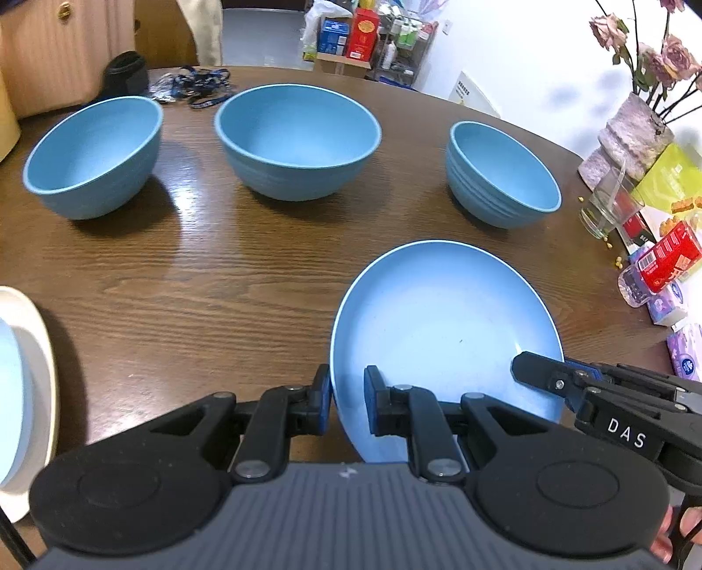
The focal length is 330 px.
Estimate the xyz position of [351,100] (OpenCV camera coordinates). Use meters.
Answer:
(0.000, -0.201, 0.302)

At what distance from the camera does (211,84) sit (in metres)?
0.373

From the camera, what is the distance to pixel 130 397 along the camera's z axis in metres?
0.187

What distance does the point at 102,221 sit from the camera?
0.812 feet

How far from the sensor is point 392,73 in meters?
1.734

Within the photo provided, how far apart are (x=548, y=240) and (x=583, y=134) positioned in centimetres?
56.6

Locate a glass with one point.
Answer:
(610,210)

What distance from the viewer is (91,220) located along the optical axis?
0.802 ft

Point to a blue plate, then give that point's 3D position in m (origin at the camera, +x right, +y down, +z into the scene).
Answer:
(443,342), at (0.056, 0.031, 0.192)

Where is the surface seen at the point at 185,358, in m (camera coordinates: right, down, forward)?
(-0.121, 0.048, 0.213)

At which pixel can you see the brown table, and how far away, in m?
(197, 280), 0.245 m

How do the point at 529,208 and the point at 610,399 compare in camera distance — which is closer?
the point at 610,399

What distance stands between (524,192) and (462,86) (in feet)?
3.939

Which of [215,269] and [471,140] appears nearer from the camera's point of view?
[215,269]

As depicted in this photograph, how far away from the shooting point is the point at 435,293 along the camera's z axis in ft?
0.644

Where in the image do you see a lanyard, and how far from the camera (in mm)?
[197,86], 364 mm

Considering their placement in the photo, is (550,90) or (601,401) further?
(550,90)

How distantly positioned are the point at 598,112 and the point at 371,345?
2.971ft

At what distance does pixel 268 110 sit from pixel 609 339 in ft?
1.653

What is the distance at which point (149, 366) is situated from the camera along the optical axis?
202 mm

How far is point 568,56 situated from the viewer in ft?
2.040
